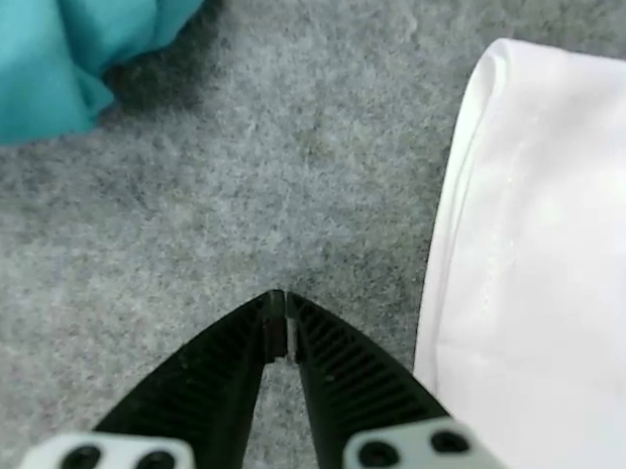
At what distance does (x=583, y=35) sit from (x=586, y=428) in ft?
0.38

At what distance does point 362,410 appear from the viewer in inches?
3.36

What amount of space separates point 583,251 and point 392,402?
8.3 cm

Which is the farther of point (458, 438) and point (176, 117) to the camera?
point (176, 117)

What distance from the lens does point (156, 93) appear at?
0.12m

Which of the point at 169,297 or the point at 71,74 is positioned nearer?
the point at 71,74

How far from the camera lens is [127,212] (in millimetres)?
127

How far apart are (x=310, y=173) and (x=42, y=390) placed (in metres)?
0.10

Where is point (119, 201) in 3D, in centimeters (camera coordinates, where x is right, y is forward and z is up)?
(-5.5, 12.7, 0.9)

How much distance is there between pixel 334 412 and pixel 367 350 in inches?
0.80

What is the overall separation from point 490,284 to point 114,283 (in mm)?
110

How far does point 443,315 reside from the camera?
13.5 cm

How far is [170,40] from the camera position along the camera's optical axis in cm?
11.5

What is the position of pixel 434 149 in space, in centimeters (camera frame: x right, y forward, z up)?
(3.5, 12.9, 2.4)

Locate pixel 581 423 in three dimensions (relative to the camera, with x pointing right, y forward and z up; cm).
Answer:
(8.3, 14.1, -5.8)

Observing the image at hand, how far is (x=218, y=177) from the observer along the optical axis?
0.419 ft

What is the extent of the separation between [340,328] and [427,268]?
3.7 centimetres

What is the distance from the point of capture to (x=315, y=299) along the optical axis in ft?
0.44

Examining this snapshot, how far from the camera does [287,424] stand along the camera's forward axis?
0.455 ft

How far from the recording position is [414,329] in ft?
0.45

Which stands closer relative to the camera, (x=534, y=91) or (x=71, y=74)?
(x=71, y=74)
